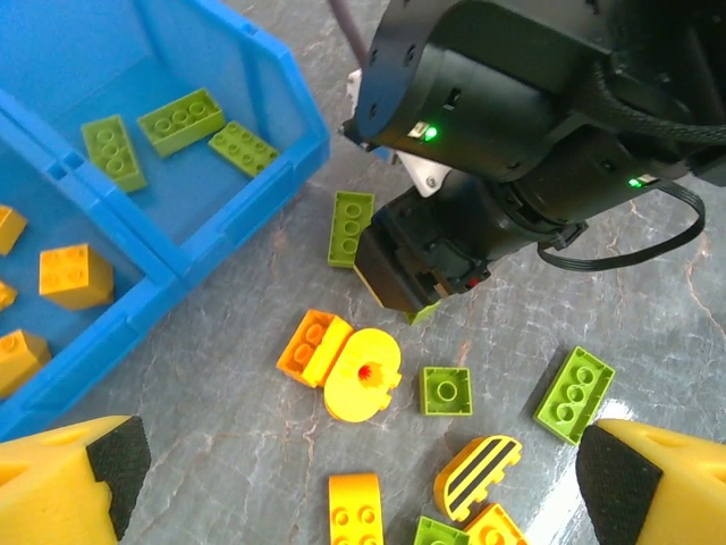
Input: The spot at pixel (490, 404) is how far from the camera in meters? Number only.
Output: 0.321
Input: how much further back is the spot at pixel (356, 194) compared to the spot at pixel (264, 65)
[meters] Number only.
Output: 0.060
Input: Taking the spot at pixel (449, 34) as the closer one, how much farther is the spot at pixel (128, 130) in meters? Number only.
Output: 0.266
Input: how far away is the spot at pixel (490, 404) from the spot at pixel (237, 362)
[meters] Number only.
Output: 0.186
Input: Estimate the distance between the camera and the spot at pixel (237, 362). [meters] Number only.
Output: 0.324
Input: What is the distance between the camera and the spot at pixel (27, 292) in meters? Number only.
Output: 0.332
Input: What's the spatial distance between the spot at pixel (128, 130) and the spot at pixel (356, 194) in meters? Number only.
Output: 0.213
